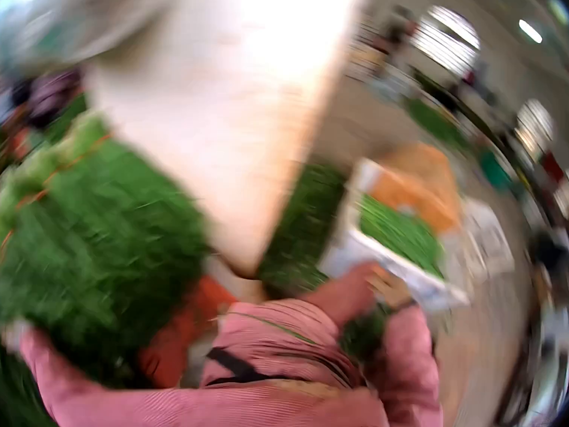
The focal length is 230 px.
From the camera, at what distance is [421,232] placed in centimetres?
91.7

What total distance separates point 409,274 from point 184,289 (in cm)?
83.0

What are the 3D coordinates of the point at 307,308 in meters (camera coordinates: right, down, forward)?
(0.052, 0.203, 0.463)

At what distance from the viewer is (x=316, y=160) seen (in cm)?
132.3

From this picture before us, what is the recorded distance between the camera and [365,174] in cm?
93.2

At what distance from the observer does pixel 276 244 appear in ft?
3.228

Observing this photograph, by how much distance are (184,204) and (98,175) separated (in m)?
0.273

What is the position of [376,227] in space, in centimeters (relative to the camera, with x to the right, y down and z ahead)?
(38.2, 5.8, 89.8)

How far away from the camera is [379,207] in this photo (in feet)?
3.010

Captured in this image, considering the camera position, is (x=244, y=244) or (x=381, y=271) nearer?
(x=381, y=271)

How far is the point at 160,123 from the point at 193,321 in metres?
0.647

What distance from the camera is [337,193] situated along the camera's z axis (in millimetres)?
1344

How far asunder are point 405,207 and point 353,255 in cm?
40.1

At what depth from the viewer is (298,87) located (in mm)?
304

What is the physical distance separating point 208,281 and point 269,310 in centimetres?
39.7

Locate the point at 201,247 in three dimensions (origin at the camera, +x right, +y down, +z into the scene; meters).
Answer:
(-0.285, 0.117, 0.745)

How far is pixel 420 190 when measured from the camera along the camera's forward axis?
3.045 ft

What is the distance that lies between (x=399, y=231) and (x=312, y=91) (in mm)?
800

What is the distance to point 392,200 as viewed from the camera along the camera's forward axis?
93.1 centimetres
